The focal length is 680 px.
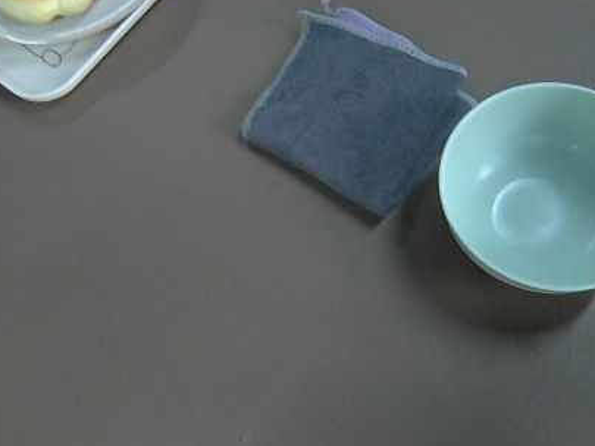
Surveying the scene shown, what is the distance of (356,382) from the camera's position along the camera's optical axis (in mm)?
425

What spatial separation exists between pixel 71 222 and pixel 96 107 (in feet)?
0.304

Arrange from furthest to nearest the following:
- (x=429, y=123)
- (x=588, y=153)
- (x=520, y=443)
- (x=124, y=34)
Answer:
1. (x=124, y=34)
2. (x=429, y=123)
3. (x=588, y=153)
4. (x=520, y=443)

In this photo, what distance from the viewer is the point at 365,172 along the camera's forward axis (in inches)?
18.27

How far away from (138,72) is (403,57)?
199mm

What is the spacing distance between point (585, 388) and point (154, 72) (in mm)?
374

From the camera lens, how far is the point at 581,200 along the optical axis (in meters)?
0.438

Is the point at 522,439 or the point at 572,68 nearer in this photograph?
the point at 522,439

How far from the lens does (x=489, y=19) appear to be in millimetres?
513

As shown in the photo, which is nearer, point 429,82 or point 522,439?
point 522,439

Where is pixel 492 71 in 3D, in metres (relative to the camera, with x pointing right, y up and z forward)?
(0.141, 0.109, 0.497)

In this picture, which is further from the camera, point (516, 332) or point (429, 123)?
point (429, 123)

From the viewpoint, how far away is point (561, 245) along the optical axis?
43.2 cm

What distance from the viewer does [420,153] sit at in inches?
18.48

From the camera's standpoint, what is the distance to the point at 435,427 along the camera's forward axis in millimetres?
410

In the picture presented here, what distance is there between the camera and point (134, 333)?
45.0 cm

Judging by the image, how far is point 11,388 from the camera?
0.444m

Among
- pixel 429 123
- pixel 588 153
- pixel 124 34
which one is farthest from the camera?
pixel 124 34

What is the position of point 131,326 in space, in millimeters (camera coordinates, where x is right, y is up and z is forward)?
(-111, -70, 452)

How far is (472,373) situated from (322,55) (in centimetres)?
25.1

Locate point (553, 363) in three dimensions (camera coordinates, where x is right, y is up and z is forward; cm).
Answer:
(15.9, -8.7, 41.7)

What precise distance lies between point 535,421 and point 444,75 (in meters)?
0.243

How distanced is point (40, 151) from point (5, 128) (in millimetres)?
37
